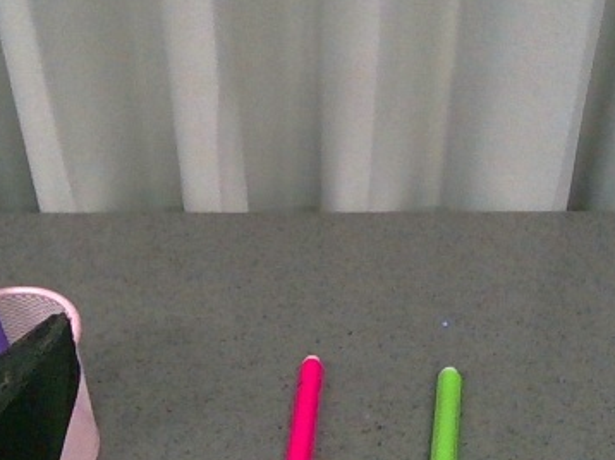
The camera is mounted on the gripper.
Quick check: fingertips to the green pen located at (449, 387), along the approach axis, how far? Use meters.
0.249 m forward.
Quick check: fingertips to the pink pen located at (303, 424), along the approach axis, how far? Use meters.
0.218 m forward.
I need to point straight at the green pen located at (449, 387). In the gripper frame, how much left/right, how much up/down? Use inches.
To line the gripper up with the green pen located at (449, 387) in its own frame, it should move 3.8 in right and 10.7 in down.
